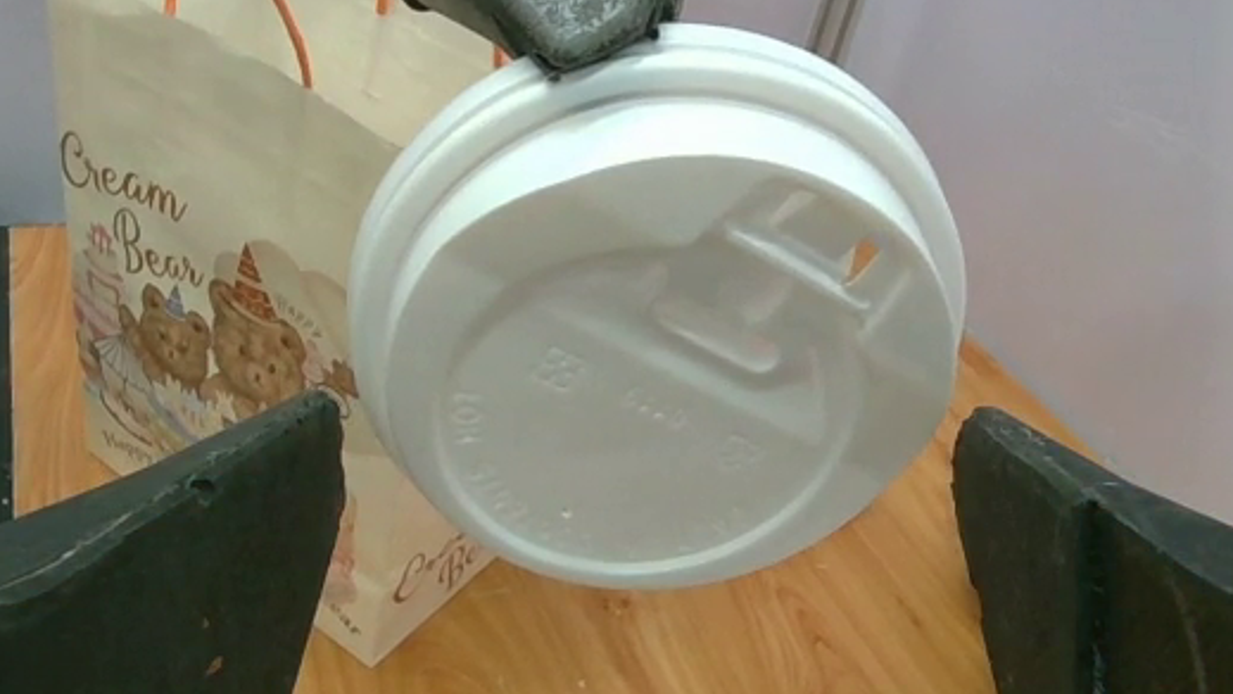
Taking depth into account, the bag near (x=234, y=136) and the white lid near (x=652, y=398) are 31.6 cm apart.
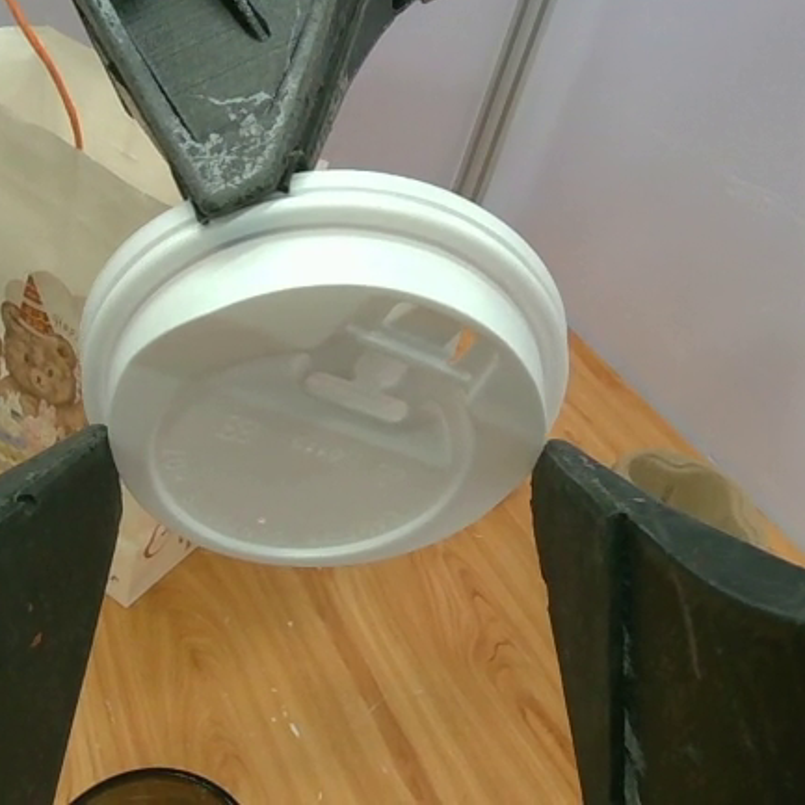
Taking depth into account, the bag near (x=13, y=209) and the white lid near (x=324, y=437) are 31.6 cm apart.
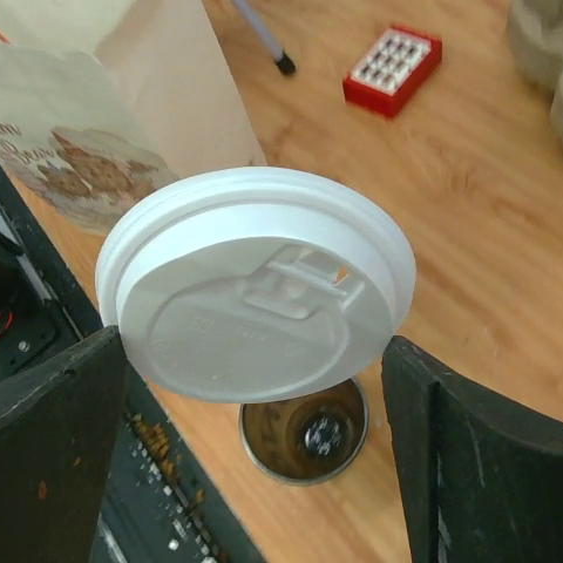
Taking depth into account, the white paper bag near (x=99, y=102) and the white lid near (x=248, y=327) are 24.9 cm apart.
